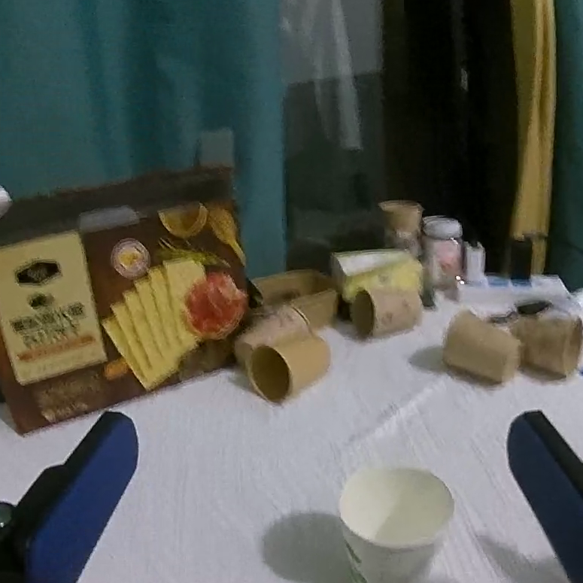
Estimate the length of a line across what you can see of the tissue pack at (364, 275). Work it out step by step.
Physical size: about 13.8 cm
Opposite edges: (333, 278), (422, 271)
Size in pixels = sqrt((422 - 333)^2 + (278 - 271)^2) = 89 px
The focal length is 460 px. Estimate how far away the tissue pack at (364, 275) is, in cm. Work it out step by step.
Distance = focal length * physical size / size in pixels = 460 * 13.8 / 89 = 71.3 cm
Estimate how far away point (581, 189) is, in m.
1.064
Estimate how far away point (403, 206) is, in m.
0.827
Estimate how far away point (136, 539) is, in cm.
31.3
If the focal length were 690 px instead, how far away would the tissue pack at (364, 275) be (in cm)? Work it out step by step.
Distance = focal length * physical size / size in pixels = 690 * 13.8 / 89 = 107.0 cm
